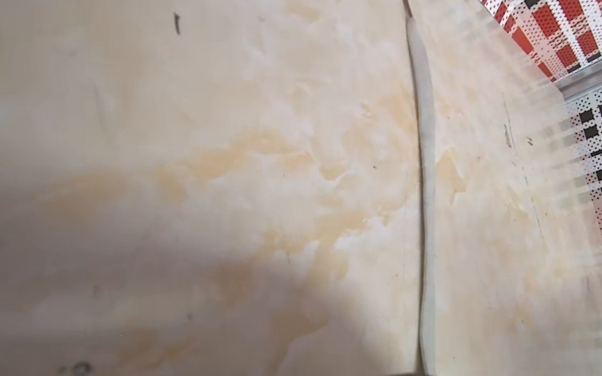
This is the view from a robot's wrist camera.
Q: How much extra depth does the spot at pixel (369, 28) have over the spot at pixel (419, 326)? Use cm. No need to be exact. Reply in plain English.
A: 5 cm farther.
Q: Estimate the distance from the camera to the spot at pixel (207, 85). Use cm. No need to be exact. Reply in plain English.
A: Estimated at 13 cm.
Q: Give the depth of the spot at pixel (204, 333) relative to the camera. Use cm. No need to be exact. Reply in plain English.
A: The depth is 10 cm.
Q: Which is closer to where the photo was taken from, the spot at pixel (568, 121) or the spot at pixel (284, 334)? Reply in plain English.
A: I'd say the spot at pixel (284, 334).
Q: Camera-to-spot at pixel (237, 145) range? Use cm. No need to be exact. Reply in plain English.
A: The depth is 13 cm.
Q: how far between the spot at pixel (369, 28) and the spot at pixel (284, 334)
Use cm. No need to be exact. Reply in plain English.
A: Around 16 cm.
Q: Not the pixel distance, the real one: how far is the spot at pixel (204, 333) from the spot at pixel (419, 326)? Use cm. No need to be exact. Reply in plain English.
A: Somewhere around 10 cm.
